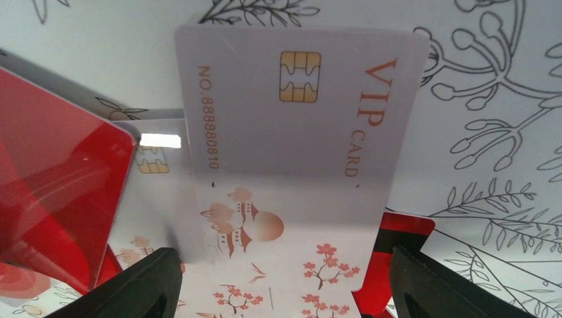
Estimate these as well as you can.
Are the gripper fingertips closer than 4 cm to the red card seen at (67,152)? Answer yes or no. no
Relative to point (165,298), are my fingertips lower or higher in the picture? The fingertips are higher in the picture.
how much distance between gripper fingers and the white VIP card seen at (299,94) It measures 5.7 cm.
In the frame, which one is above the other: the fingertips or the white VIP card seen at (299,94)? The white VIP card seen at (299,94) appears above the fingertips in the frame.
